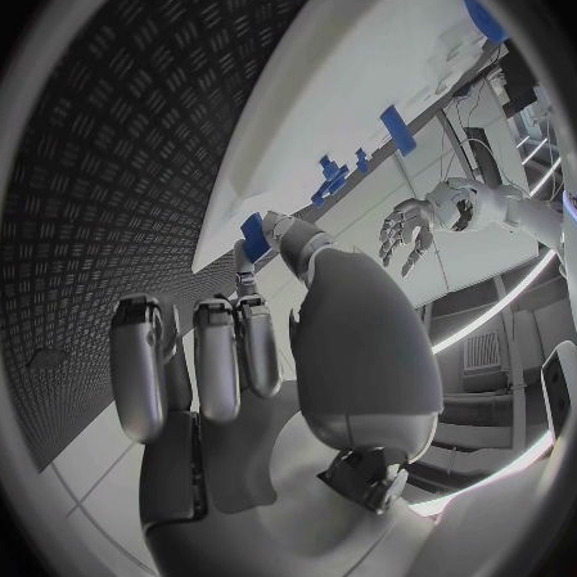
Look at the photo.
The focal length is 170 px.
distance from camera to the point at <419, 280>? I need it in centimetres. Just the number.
128.0

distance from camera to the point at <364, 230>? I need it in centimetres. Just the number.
152.8

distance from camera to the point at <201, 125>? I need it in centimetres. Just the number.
4.8

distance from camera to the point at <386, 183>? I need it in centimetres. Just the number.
125.0

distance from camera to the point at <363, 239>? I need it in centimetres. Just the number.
156.2

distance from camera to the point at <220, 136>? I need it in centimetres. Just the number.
6.0

